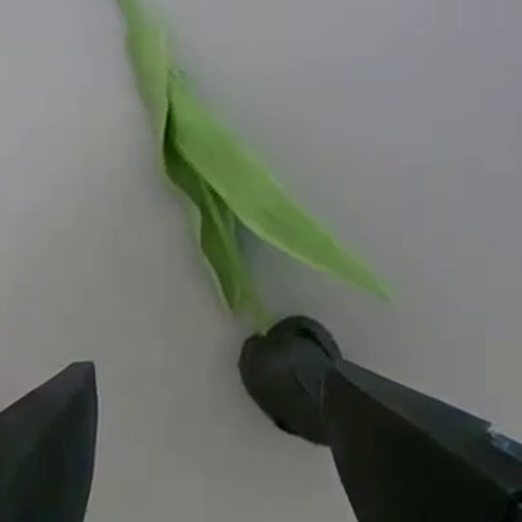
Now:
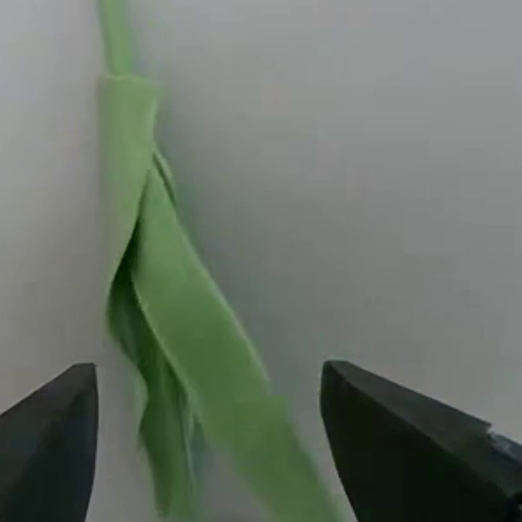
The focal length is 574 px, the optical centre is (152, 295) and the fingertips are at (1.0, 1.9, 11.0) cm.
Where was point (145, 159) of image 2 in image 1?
[164, 67]
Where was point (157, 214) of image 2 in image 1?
[184, 100]
